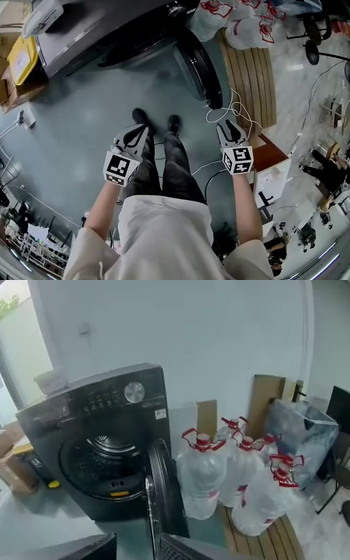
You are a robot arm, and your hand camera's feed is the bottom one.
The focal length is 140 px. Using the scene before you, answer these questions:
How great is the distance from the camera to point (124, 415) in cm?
46.5

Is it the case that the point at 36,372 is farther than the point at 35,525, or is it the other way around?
the point at 36,372

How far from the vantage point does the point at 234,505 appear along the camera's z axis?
0.876 m

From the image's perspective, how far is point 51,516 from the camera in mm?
666

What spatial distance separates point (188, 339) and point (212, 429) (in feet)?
2.588

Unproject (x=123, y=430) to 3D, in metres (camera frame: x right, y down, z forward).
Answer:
(-0.182, 0.034, 0.487)

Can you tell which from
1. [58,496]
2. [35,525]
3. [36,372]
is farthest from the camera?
[36,372]

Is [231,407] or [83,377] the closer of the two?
[83,377]

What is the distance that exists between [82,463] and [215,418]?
1.156 metres

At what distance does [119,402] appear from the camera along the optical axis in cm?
44.5

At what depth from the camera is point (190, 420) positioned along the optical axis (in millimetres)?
1138

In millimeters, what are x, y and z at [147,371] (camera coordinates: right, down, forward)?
(-78, -153, 444)

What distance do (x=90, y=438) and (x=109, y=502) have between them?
17.18 inches

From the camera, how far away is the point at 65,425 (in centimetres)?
41.7

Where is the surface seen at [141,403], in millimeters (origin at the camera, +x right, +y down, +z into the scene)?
(-107, -56, 465)

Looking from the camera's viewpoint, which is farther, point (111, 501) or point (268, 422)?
point (268, 422)

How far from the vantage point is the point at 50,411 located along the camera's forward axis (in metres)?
0.385

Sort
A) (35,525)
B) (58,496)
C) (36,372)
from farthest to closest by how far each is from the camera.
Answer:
(36,372)
(58,496)
(35,525)

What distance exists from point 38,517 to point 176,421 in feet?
4.681

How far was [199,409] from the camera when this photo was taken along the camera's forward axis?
1299mm

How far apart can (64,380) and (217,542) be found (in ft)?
3.862

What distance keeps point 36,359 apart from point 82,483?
1560 millimetres

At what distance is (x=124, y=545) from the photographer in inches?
23.30
